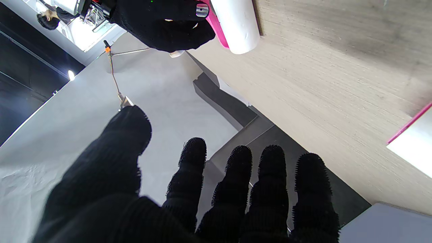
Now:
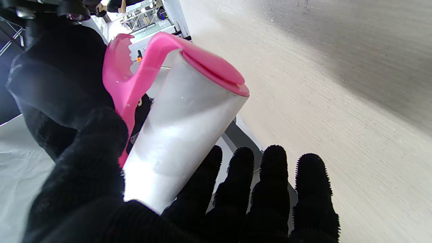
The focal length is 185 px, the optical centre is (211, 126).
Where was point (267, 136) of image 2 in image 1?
[246, 88]
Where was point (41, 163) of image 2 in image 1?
[47, 175]
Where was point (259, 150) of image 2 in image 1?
[246, 107]
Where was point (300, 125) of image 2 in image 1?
[266, 63]
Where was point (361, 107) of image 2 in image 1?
[304, 19]
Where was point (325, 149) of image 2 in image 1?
[291, 76]
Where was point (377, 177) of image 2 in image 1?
[334, 83]
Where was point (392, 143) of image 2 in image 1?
[335, 44]
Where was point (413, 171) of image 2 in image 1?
[357, 64]
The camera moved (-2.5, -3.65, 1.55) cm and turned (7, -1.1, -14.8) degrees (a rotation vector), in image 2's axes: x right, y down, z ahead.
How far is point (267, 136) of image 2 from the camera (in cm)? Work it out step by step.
In image 1: (246, 88)
Lens distortion: small
Corrected for the turn = (246, 88) rotated by (-7, 1.1, 14.8) degrees = (255, 121)
Parallax in y = 121 − 136 = -15 px
Pixels from centre = 121 − 126 = -5 px
Depth = (focal length × move down − pixels from centre × move ahead) ÷ parallax = (185 × (-3.65) − (-5) × 1.55) ÷ (-15) = (-675.25 − (-7.75)) ÷ (-15) = -667.5 ÷ (-15) = 44.5 cm
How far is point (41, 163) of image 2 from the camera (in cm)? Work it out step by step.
In image 1: (47, 175)
Lens distortion: small
Corrected for the turn = (47, 175) rotated by (-7, 1.1, 14.8) degrees = (39, 154)
Parallax in y = 154 − 163 = -9 px, too small to triangulate
Depth by eye ≈ 73.2 cm
